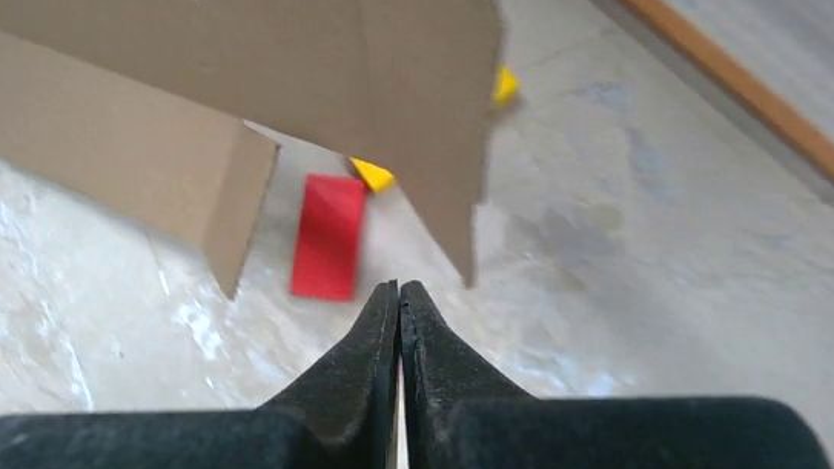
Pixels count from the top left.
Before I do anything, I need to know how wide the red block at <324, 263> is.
1.1 in
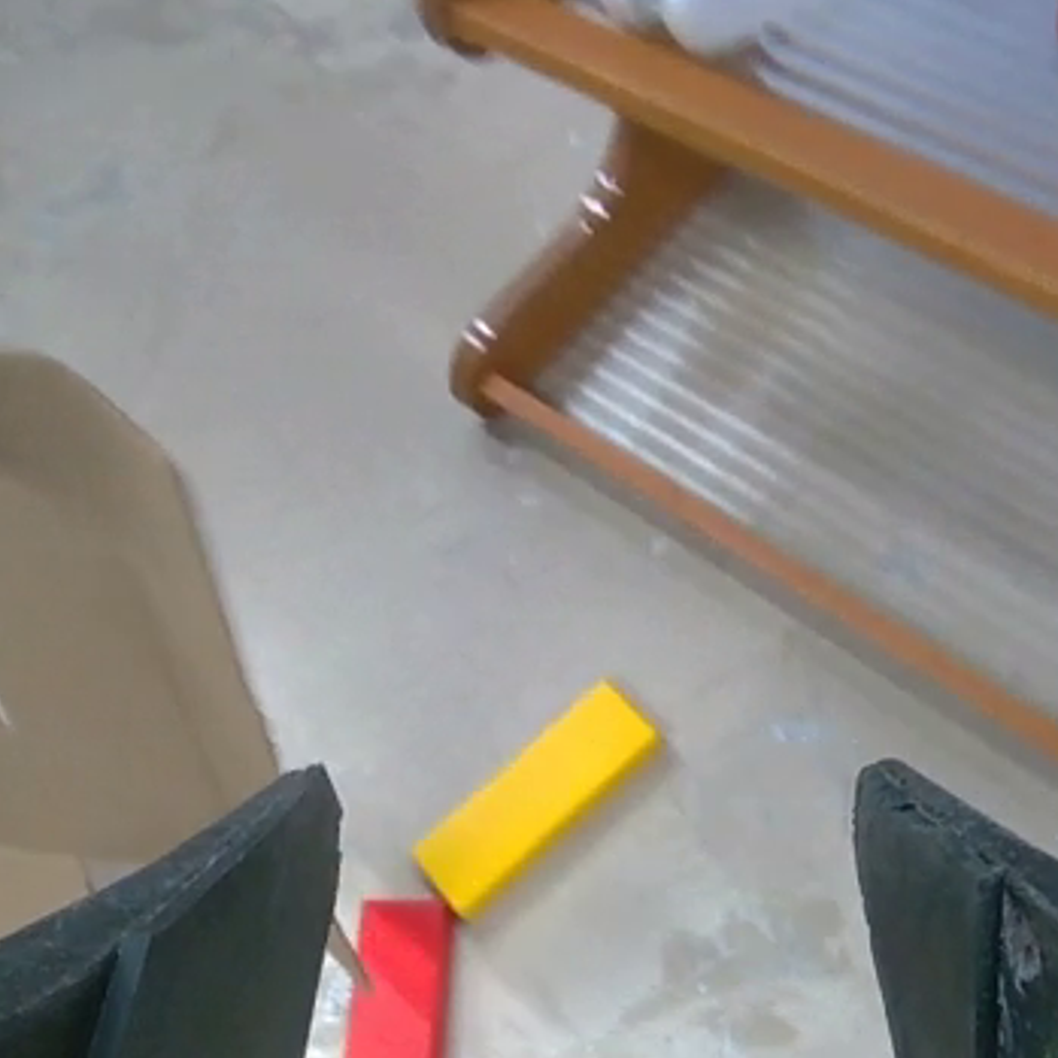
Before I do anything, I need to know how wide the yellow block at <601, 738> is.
1.1 in
